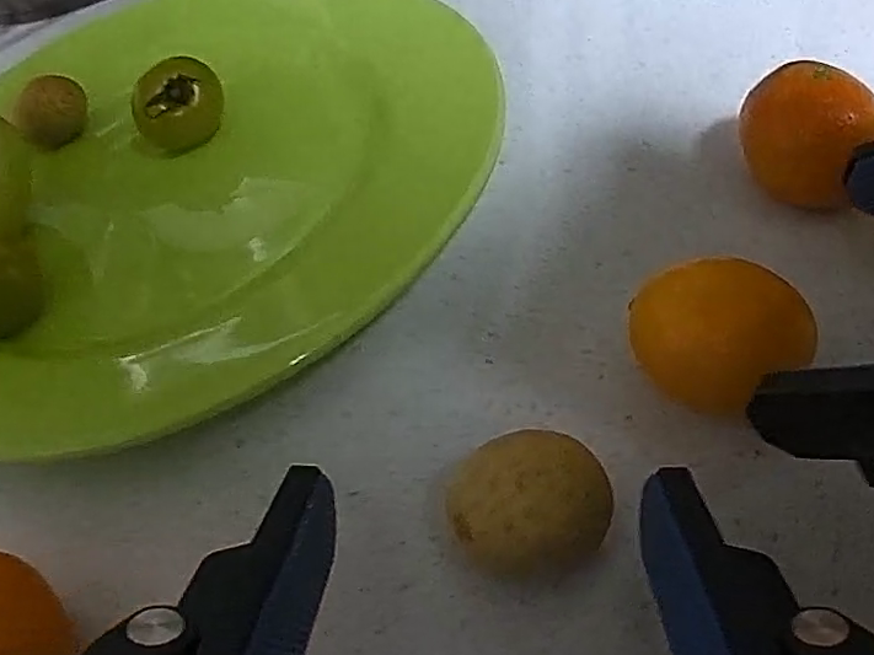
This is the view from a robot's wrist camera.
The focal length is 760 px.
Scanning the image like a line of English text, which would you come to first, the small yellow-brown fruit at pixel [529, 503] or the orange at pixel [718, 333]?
the small yellow-brown fruit
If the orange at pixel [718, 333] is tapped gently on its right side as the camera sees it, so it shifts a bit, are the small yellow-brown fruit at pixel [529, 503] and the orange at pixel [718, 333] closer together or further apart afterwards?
closer together
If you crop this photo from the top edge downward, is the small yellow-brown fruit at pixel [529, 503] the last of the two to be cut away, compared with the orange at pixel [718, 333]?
yes
